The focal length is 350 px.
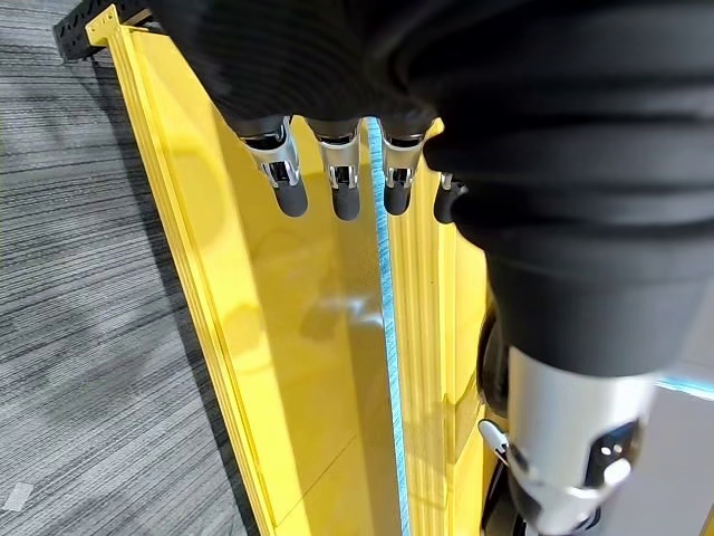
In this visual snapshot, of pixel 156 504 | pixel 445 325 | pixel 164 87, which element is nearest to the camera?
pixel 445 325

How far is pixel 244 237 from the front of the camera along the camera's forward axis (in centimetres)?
50.4

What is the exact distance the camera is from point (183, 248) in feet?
1.46

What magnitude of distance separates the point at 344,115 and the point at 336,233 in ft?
1.90

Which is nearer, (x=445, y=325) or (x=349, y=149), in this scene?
(x=349, y=149)

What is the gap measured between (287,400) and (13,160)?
502 mm

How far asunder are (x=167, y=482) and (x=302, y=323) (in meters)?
0.38

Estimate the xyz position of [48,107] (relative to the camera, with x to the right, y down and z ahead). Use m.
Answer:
(-0.413, -0.237, 0.454)

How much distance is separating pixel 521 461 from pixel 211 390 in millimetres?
714

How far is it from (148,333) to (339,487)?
0.51 m

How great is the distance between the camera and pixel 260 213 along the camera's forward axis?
520 millimetres

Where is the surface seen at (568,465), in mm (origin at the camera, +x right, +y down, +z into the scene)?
(42, 37, 72)

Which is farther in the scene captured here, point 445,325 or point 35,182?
point 35,182

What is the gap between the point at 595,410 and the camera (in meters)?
0.06

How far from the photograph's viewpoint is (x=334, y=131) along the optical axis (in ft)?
0.42

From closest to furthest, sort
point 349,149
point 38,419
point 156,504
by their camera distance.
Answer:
point 349,149
point 38,419
point 156,504

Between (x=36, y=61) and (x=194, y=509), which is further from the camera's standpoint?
(x=194, y=509)

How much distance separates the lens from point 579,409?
65mm

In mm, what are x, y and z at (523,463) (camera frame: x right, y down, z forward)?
(36, 40, 80)

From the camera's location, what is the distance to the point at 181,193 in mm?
428

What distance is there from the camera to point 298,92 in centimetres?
8.1

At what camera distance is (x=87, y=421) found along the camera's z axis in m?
0.53

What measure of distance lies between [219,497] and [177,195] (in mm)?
632
